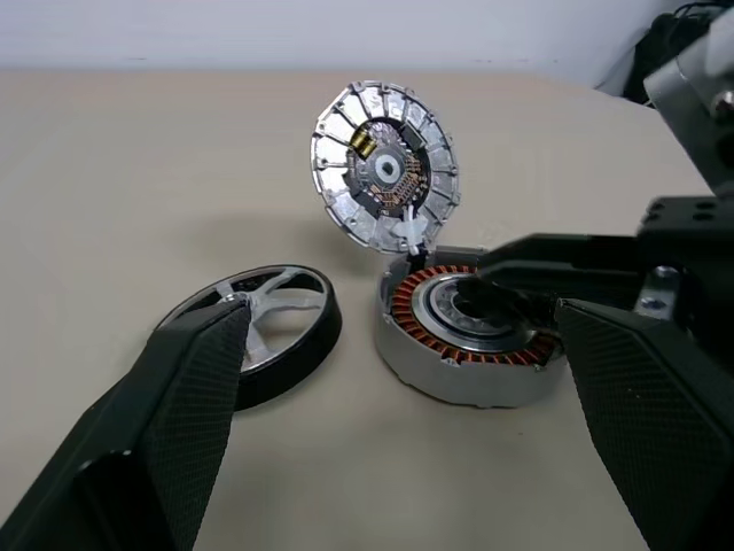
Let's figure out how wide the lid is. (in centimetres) 8.6 centimeters.
